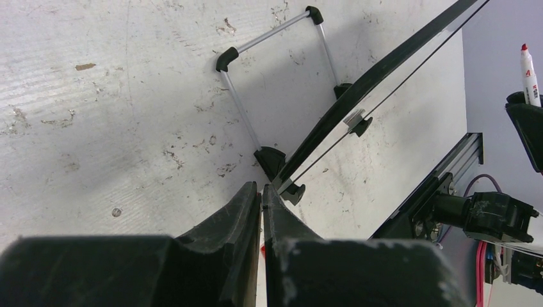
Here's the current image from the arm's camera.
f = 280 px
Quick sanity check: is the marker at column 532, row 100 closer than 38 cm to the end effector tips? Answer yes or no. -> yes
